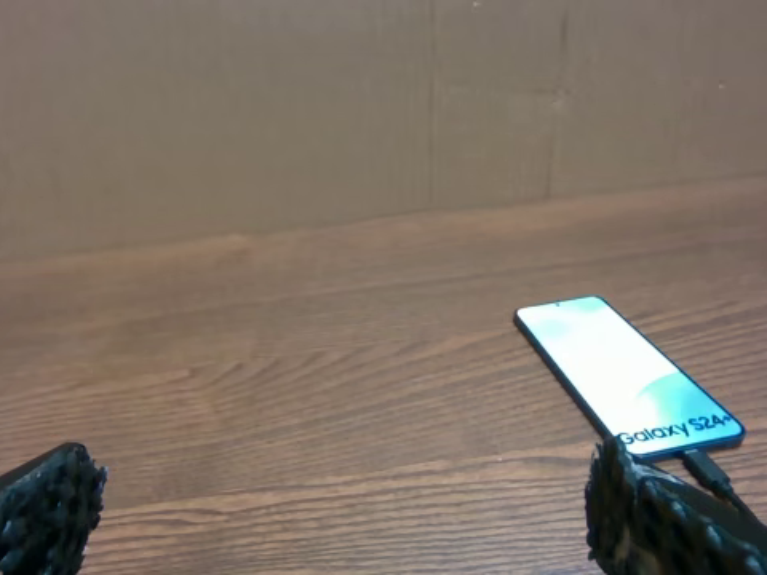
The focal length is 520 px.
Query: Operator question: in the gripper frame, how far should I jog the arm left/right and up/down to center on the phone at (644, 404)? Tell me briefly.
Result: Move 0.182 meters to the right and 0.133 meters down.
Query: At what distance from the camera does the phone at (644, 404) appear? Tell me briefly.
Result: The phone at (644, 404) is at a depth of 0.319 meters.
